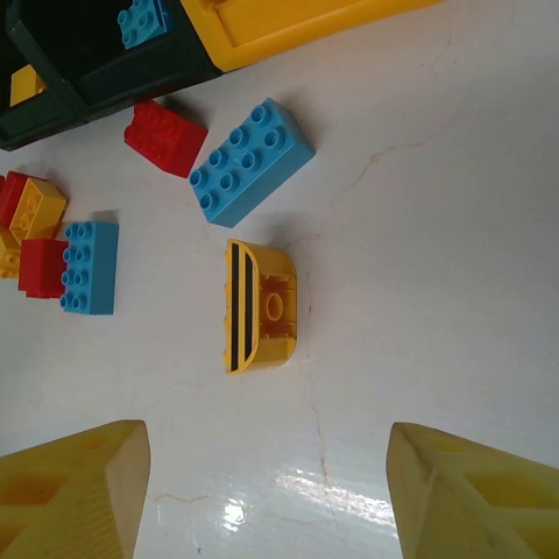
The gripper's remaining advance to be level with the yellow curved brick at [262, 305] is 11.3 centimetres.
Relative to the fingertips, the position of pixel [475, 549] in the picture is lower.
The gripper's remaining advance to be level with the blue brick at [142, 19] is 25.5 centimetres.
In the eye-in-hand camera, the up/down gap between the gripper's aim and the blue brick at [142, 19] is 9.0 centimetres up.
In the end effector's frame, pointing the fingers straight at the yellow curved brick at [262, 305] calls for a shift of 0.2 centimetres left and 3.2 centimetres down.
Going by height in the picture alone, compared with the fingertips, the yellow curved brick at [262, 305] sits higher.
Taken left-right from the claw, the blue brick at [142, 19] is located 7.8 centimetres left.
